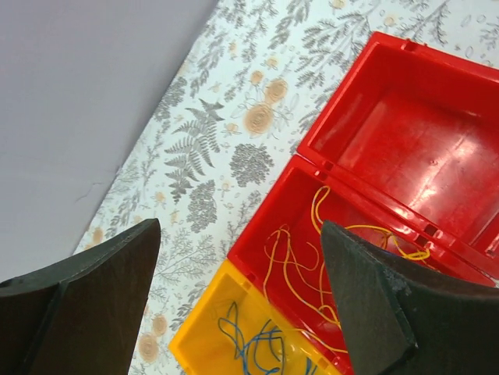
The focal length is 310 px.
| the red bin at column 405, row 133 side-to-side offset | 16.1cm right |
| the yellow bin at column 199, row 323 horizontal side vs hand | left |
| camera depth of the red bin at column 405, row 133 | 30.0cm |
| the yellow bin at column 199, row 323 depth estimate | 31.8cm |
